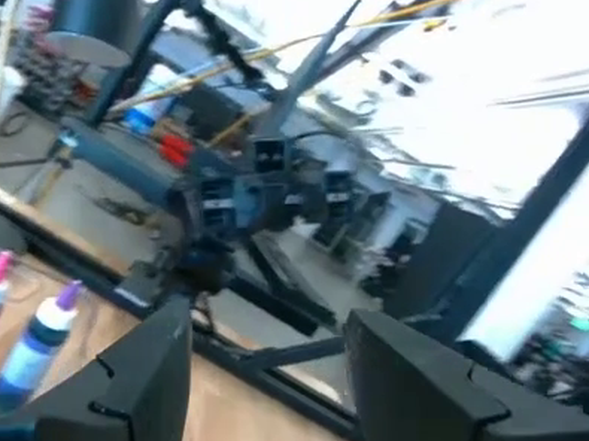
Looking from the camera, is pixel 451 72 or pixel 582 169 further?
pixel 451 72

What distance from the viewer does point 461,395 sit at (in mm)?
69

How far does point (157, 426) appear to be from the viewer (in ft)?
0.22

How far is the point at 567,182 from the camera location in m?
0.56

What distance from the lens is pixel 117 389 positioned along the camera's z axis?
61mm

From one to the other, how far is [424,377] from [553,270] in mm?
3569

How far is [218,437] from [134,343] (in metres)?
0.51

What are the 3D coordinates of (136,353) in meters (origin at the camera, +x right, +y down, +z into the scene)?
(-0.025, 0.021, 0.072)

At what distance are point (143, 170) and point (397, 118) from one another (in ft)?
10.14

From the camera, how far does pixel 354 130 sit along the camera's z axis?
3860mm

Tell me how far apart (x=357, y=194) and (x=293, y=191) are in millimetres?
87

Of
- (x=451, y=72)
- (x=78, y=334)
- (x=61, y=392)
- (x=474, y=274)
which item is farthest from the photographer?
(x=451, y=72)

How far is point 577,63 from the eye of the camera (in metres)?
3.47

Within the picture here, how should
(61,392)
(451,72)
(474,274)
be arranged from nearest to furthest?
(61,392)
(474,274)
(451,72)

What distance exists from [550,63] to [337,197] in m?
3.51

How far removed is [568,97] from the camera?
3.57 meters

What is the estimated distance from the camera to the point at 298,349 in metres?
0.72

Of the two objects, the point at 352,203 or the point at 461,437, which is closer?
the point at 461,437

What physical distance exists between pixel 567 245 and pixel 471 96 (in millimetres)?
1227

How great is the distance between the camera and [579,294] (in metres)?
3.34

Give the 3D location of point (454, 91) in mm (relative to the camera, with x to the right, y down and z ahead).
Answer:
(1143, -938, 3735)

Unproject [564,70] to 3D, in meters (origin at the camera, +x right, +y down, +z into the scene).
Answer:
(1.782, -0.998, 3.516)

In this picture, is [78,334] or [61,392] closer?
[61,392]
